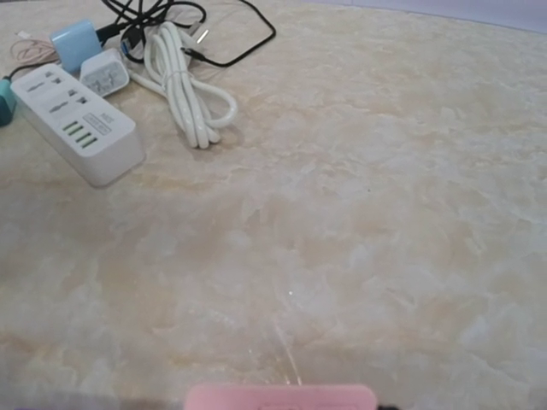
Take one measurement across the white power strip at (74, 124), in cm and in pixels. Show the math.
Physical size ≈ 5.4 cm
Endpoints: (53, 146), (101, 98)
Apparent size = √((101 - 53)² + (146 - 98)²) = 68 px
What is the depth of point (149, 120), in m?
0.360
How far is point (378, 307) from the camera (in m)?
0.244
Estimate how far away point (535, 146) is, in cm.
33.2
